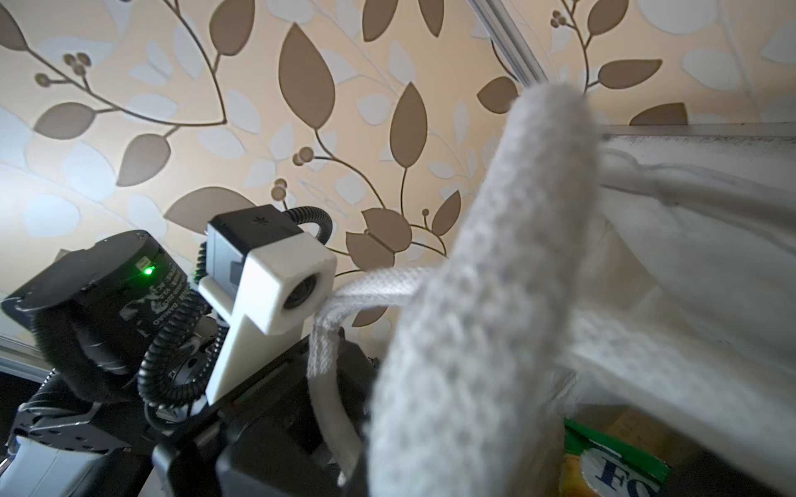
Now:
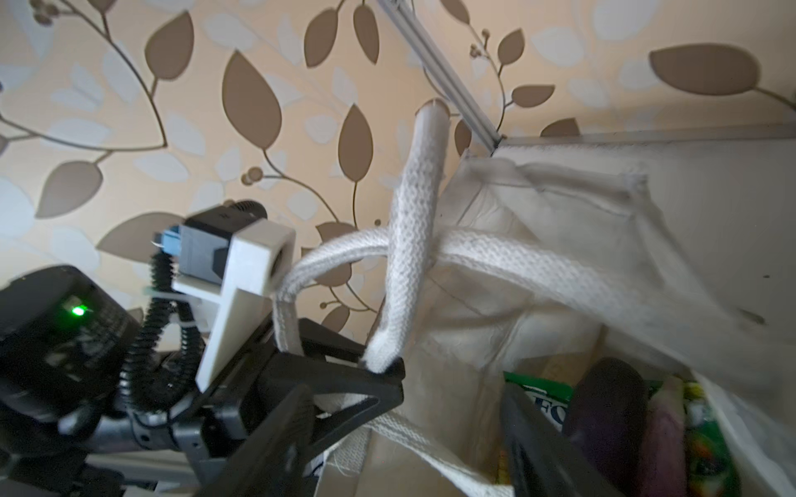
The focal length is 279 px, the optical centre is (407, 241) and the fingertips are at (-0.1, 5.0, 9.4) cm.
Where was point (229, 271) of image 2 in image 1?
[240, 294]
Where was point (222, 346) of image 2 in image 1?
[231, 370]
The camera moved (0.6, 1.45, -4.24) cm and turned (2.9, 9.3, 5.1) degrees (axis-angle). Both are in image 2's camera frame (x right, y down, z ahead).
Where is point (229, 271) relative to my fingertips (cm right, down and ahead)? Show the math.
Match in image 1: (240, 294)
Lens distortion: small
Without the rotation = (240, 294) rotated by (-2.9, -9.3, -5.1) degrees = (175, 335)
Disparity in y = 335 − 271 = 64 px
Pixels from centre = 335 − 241 = 94 px
Depth = (focal length × move down − pixels from centre × move ahead) ÷ disparity = (279 × 1.45 − 94 × (-4.24)) ÷ 64 = (404.55 − (-398.56)) ÷ 64 = 803.11 ÷ 64 = 12.5 cm
Right of the camera ≈ -8.0 cm
Down from the camera ≈ 1.2 cm
Offset = (right, down, depth) − fingertips = (-8.0, 1.2, 12.5) − (-0.1, 5.0, 9.4) = (-7.9, -3.8, 3.1) cm
Between the fingers? no
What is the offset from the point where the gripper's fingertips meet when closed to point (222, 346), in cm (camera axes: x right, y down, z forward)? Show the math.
Match in image 1: (231, 370)
Lens distortion: small
Without the rotation = (231, 370) rotated by (-2.9, -9.3, -5.1) degrees = (169, 426)
Disparity in y = 426 − 346 = 80 px
Pixels from centre = 426 − 241 = 185 px
Depth = (focal length × move down − pixels from centre × move ahead) ÷ disparity = (279 × 1.45 − 185 × (-4.24)) ÷ 80 = (404.55 − (-784.4)) ÷ 80 = 1188.95 ÷ 80 = 14.9 cm
Right of the camera ≈ -9.9 cm
Down from the camera ≈ 5.3 cm
Offset = (right, down, depth) − fingertips = (-9.9, 5.3, 14.9) − (-0.1, 5.0, 9.4) = (-9.8, 0.3, 5.5) cm
Between the fingers? no
